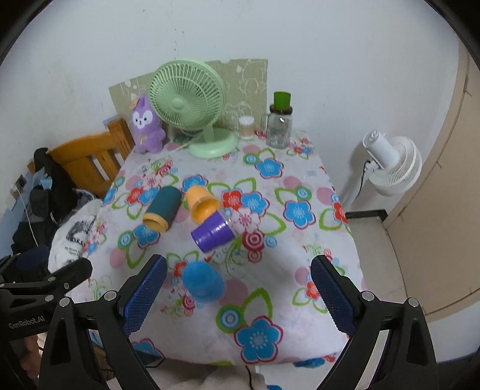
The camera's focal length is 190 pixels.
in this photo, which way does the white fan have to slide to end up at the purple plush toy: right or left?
Left.
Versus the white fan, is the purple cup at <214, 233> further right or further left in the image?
Left.
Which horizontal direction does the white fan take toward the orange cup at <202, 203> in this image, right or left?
Left.
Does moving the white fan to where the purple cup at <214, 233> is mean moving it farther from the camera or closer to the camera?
Closer.
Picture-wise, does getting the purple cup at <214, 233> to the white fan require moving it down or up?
Up.
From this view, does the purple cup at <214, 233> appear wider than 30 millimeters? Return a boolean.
True
